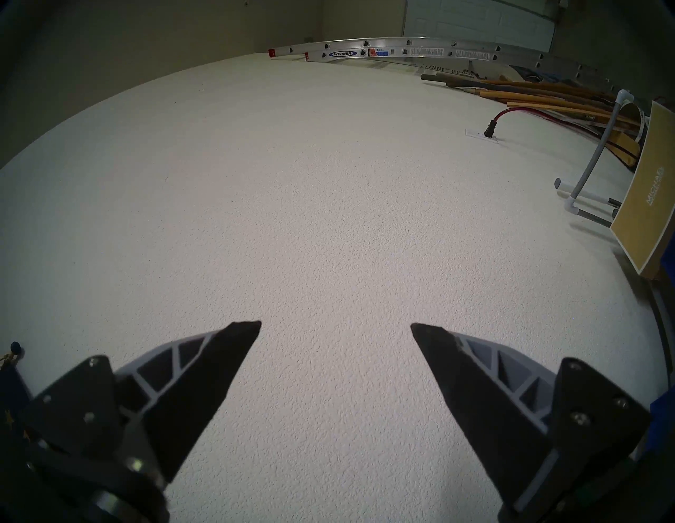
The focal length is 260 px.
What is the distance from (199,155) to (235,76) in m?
1.104

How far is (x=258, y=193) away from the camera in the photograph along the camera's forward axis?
0.494m

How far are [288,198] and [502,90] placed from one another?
1.655 metres

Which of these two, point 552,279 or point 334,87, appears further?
point 334,87

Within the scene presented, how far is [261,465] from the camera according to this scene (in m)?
0.203

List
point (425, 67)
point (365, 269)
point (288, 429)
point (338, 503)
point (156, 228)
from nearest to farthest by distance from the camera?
point (338, 503)
point (288, 429)
point (365, 269)
point (156, 228)
point (425, 67)

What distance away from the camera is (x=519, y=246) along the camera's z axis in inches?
16.78

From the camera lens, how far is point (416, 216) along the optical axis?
1.533ft

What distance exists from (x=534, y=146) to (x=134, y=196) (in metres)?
1.219

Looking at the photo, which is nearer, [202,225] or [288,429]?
[288,429]

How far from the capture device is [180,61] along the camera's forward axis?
155.1 centimetres

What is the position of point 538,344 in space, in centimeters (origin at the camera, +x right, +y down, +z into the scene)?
(26.1, 11.0, 29.7)

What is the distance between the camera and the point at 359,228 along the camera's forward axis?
437 millimetres

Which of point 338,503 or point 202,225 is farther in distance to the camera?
point 202,225

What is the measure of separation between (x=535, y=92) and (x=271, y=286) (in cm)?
192.0

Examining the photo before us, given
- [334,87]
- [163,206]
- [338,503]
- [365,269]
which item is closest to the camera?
[338,503]

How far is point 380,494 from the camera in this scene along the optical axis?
0.191 m

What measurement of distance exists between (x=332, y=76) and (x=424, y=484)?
68.48 inches

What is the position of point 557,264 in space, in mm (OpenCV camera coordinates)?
(387, 9, 400)

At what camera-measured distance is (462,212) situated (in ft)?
1.597

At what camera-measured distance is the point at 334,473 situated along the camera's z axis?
0.204 meters

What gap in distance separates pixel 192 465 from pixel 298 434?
10.3 cm

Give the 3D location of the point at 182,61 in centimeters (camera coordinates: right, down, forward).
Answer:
(-112.0, -144.4, 156.9)
